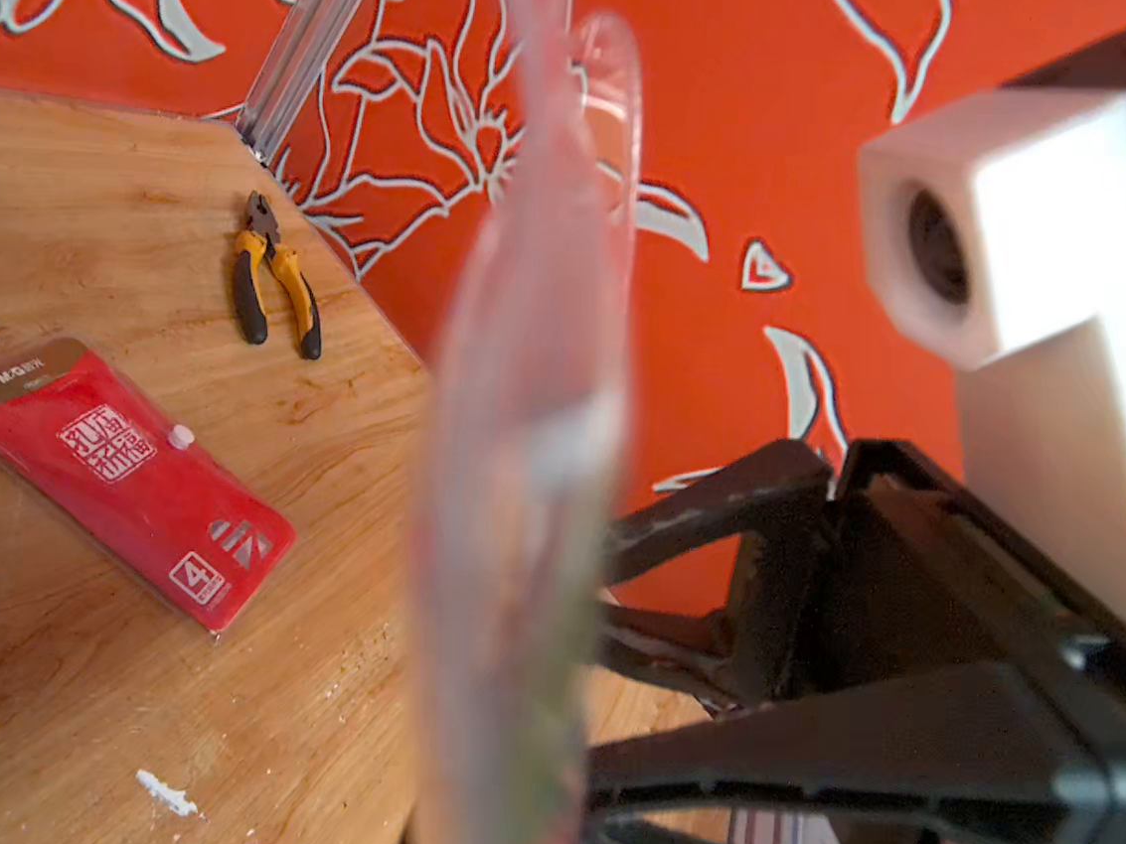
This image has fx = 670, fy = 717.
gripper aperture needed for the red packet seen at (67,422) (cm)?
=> 7.3 centimetres
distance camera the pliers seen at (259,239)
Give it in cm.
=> 51.6 centimetres
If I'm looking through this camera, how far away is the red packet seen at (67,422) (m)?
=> 0.336 metres
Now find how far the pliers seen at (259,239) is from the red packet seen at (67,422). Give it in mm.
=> 230 millimetres
